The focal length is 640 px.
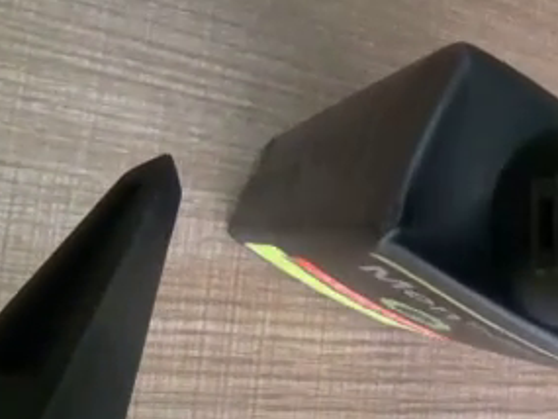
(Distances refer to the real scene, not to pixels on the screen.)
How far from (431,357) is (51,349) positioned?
130 mm

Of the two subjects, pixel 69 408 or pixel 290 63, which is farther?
pixel 290 63

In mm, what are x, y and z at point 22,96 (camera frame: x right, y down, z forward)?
(-59, -26, 158)

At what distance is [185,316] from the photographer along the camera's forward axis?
16.6 cm

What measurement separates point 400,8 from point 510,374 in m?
0.12

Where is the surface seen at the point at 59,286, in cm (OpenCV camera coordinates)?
(-2.9, 1.0, 9.0)

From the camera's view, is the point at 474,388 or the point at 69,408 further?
the point at 474,388

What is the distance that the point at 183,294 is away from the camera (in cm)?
16.6

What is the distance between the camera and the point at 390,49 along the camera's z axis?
0.611ft

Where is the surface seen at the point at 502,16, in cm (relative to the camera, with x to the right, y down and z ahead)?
(7.3, -6.3, 19.9)

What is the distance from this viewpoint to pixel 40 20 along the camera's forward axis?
160mm

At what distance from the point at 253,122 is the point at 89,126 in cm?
4.1

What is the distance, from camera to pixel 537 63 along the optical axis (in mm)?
202

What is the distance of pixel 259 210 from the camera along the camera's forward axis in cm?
14.7

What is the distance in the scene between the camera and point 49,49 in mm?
160

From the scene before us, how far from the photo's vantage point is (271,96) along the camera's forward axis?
0.17 meters

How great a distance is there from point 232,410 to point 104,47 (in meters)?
0.10

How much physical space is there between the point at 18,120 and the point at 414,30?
11.1 cm

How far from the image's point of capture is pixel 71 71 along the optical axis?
0.529 feet

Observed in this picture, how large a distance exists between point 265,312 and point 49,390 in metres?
0.10
